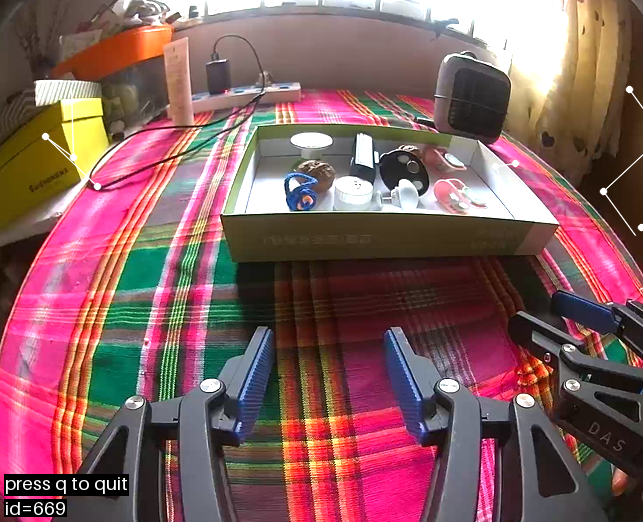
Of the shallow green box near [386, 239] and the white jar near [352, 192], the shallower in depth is the shallow green box.
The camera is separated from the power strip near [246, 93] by 39.4 cm.
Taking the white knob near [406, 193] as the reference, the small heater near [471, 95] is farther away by 10.6 cm.
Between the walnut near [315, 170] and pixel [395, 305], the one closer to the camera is pixel [395, 305].
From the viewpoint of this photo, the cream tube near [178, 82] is 28.4 cm away.
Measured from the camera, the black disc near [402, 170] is 20.2 cm away.
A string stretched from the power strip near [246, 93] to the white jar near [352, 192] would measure 36.4 cm.
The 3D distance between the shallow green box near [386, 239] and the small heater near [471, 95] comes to 31.1 cm.
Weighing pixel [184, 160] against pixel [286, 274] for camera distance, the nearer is pixel [286, 274].
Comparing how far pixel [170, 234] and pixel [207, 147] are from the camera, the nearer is pixel [170, 234].
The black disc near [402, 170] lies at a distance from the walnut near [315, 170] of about 7.1 cm.
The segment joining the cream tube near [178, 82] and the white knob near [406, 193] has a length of 35.8 cm.
